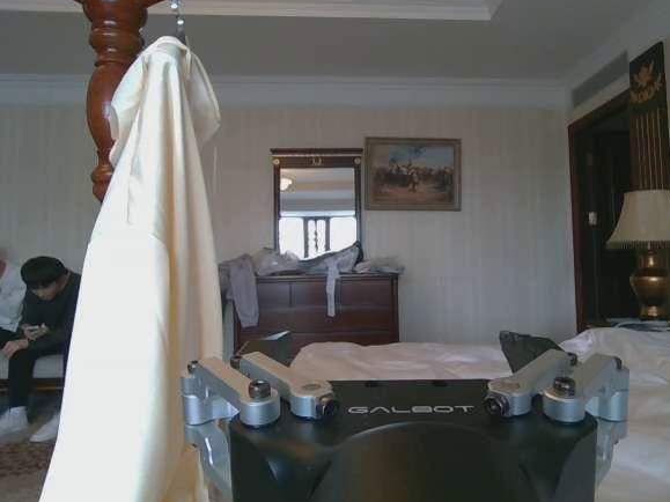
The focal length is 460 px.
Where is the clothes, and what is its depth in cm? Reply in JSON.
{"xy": [146, 300], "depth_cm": 40.8}
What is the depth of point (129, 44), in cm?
70.7
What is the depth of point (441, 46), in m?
3.29
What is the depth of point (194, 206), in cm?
49.3
